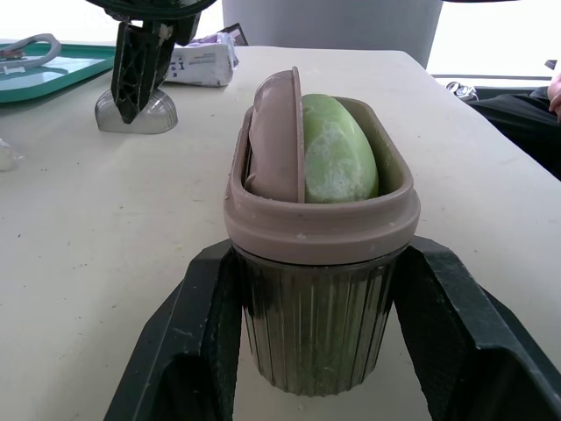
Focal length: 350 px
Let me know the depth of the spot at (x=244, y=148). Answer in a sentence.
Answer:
In this image, the depth of the spot at (x=244, y=148) is roughly 3.3 inches.
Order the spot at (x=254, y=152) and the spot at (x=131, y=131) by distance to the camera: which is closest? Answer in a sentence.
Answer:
Of the two, the spot at (x=254, y=152) and the spot at (x=131, y=131), the one nearest the camera is the spot at (x=254, y=152).
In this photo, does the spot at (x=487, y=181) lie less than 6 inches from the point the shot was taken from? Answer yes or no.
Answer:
No
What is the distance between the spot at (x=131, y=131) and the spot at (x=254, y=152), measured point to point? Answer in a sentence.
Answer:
Going straight from the spot at (x=131, y=131) to the spot at (x=254, y=152) covers 9.8 inches.
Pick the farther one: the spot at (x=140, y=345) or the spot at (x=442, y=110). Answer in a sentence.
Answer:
In terms of distance to the camera, between the spot at (x=140, y=345) and the spot at (x=442, y=110) the larger belongs to the spot at (x=442, y=110).
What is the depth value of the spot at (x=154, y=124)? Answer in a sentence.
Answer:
In this image, the depth of the spot at (x=154, y=124) is roughly 11.2 inches.
